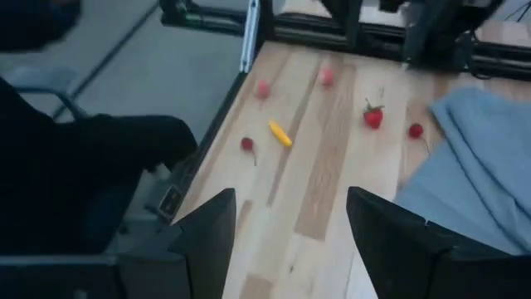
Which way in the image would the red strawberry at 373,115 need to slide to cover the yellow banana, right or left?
left
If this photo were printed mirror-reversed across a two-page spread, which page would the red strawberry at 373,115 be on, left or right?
left
